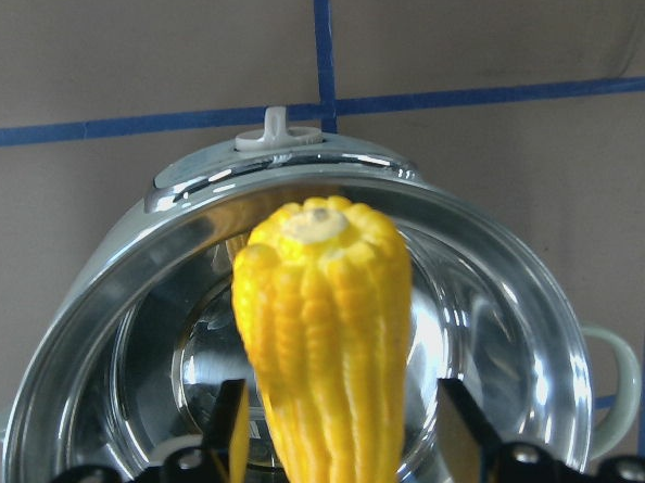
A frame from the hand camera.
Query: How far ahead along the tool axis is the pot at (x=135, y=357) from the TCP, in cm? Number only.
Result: 9.9
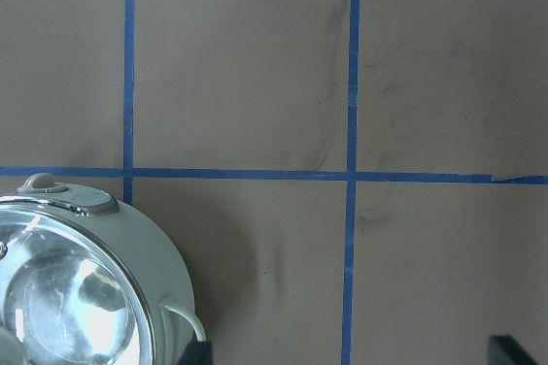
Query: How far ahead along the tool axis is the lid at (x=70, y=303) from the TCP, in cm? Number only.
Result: 28.2
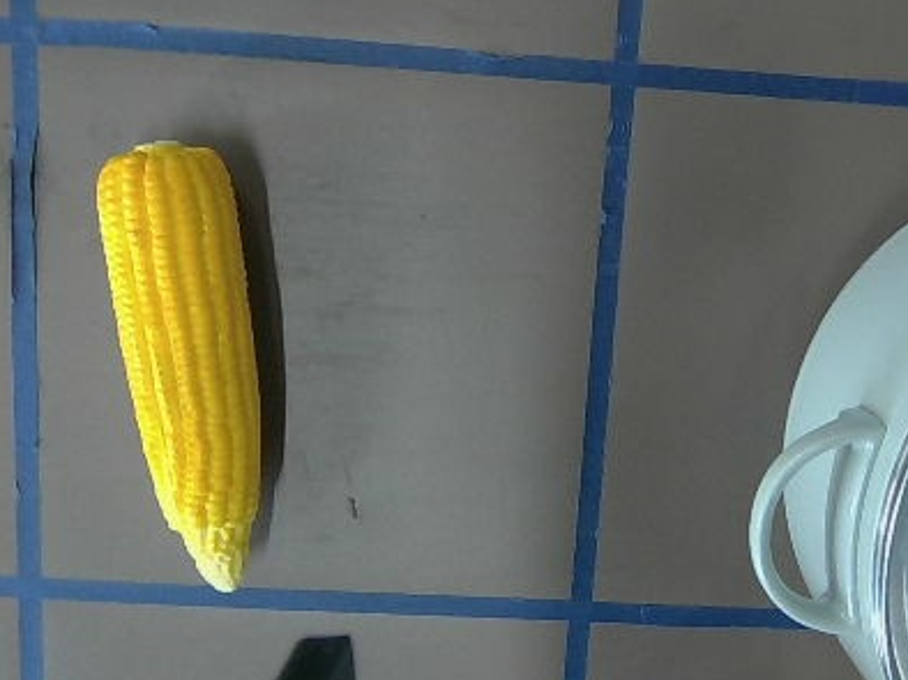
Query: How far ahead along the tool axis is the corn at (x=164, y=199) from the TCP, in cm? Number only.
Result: 24.4
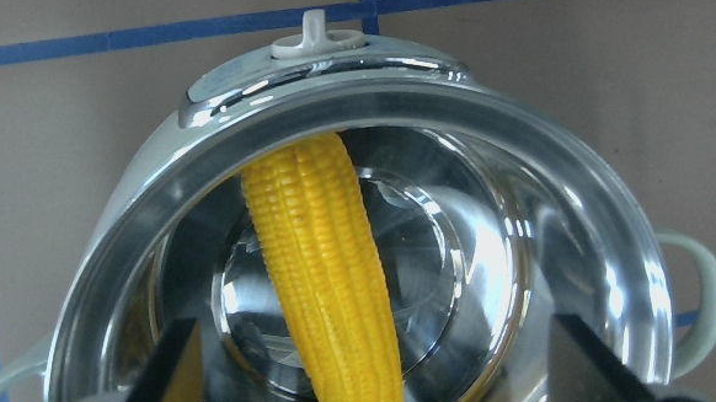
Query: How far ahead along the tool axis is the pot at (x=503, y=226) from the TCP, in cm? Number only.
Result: 12.3
